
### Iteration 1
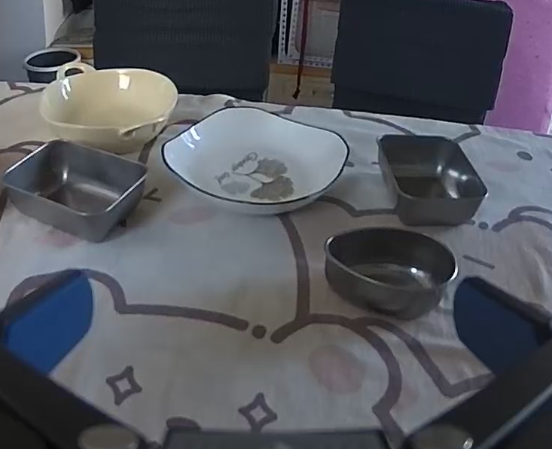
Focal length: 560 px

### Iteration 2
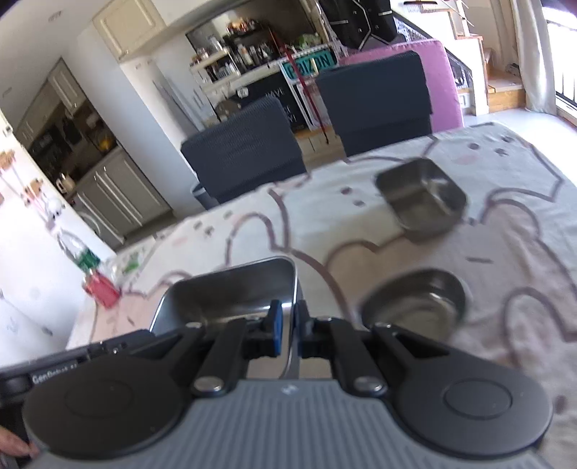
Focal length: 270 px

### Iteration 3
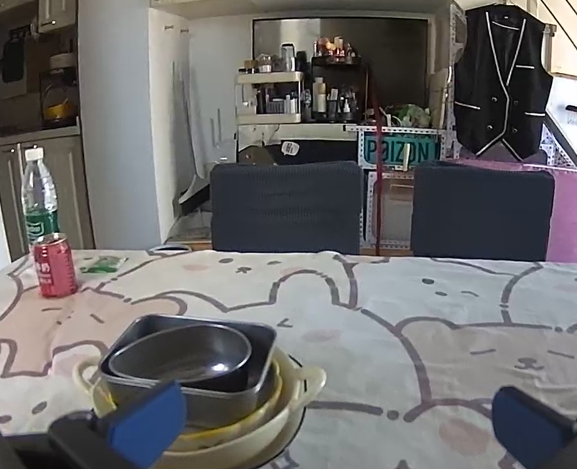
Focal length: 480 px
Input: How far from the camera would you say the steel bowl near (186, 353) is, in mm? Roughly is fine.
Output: 406
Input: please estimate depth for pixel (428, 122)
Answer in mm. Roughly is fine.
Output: 2277
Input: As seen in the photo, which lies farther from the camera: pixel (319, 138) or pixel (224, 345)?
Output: pixel (319, 138)
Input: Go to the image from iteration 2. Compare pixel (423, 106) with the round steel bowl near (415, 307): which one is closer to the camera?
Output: round steel bowl near (415, 307)
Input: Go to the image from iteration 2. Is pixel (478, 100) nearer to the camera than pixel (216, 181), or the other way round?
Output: pixel (216, 181)
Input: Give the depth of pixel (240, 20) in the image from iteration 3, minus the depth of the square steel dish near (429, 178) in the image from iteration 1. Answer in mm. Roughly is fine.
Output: 1873
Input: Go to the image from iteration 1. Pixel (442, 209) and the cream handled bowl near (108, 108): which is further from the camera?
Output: cream handled bowl near (108, 108)
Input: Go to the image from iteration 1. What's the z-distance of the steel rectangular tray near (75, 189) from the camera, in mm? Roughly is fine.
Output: 607
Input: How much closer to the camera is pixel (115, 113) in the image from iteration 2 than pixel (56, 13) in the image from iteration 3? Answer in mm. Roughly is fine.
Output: 567
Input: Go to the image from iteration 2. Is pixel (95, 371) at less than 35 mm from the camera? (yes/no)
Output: no
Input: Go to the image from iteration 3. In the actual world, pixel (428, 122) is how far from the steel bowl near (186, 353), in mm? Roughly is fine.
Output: 2135
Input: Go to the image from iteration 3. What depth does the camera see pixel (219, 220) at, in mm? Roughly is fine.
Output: 1226
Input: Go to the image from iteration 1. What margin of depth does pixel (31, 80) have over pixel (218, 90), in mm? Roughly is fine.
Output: 931
